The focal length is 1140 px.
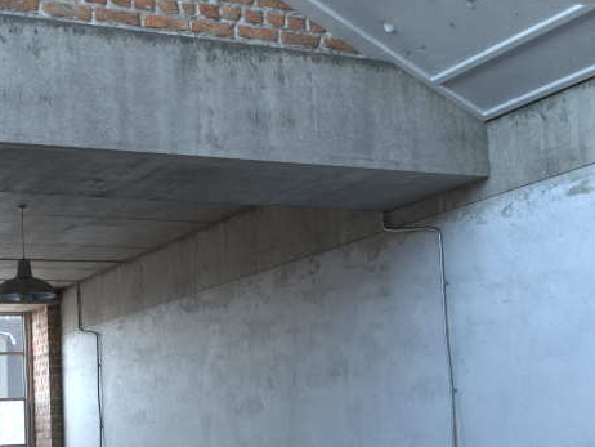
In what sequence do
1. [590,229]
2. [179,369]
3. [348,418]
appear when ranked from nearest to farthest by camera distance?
[590,229] → [348,418] → [179,369]

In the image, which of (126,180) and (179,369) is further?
(179,369)

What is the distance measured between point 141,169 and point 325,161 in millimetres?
1053

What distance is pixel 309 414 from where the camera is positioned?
8914 millimetres

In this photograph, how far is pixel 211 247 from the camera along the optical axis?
1053 centimetres

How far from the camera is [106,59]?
237 inches

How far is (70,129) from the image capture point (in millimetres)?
5838

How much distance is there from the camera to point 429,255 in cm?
769

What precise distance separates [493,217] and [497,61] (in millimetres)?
1005

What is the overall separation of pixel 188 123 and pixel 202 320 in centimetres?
468

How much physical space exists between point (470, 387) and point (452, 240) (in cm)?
96

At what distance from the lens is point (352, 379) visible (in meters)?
8.41

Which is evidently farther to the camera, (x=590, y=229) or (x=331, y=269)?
(x=331, y=269)

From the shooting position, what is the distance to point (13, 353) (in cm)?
1463

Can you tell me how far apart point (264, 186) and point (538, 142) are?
1.64 metres

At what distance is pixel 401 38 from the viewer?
677cm

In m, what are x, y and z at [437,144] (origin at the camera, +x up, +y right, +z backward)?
(0.47, 0.84, -7.03)

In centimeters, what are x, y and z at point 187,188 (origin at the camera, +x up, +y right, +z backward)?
(21, -67, -696)

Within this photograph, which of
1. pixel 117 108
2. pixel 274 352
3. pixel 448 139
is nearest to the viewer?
pixel 117 108

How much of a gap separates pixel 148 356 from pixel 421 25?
612 centimetres

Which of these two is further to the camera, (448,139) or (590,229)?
(448,139)

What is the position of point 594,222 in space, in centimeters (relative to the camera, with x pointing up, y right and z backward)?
(0, 163, -642)

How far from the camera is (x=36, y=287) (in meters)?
9.04
